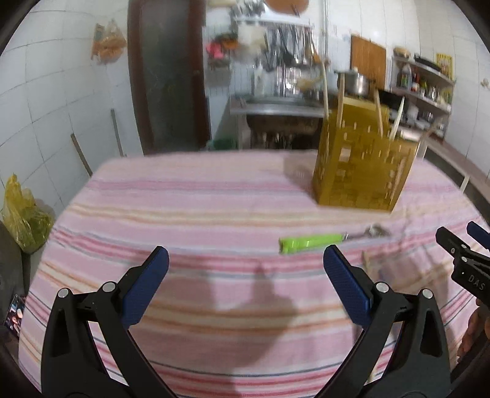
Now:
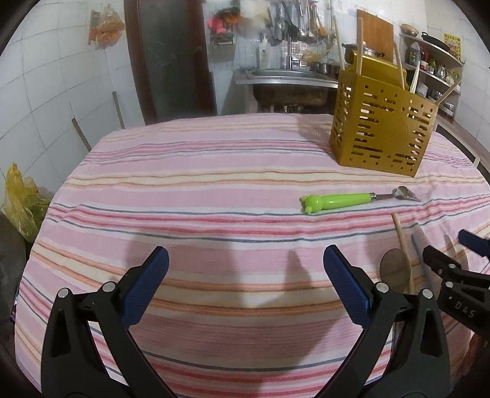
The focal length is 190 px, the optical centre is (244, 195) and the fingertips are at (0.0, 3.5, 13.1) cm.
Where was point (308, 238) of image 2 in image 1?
[284, 276]
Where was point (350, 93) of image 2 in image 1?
[331, 142]
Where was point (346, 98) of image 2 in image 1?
[327, 145]
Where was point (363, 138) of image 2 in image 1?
[342, 180]
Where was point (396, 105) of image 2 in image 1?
[373, 149]
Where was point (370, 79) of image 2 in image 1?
[349, 127]
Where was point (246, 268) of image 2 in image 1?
[232, 298]
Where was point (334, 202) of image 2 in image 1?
[309, 243]
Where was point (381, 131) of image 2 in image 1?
[358, 173]
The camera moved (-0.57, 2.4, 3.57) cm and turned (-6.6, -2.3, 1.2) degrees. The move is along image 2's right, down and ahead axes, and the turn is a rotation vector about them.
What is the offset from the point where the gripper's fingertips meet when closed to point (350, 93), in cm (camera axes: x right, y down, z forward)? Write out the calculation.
Match in image 1: (331, 142)
Lens distortion: too large to triangulate
Depth: about 18.2 cm
Right of the camera: about 13.1 cm
Down from the camera: about -12.5 cm
From the fingertips = (right, down, depth) - fingertips = (13.1, -12.5, 18.2) - (0.0, 3.5, 13.1) = (13.1, -16.0, 5.1) cm
Between the fingers? no
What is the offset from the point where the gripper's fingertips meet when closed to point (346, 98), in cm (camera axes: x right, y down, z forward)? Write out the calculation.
Match in image 1: (327, 145)
Lens distortion: too large to triangulate
Depth: about 19.9 cm
Right of the camera: about 13.4 cm
Down from the camera: about -12.7 cm
From the fingertips = (right, down, depth) - fingertips = (13.4, -12.7, 19.9) - (0.0, 3.5, 13.1) = (13.4, -16.2, 6.8) cm
Between the fingers? no
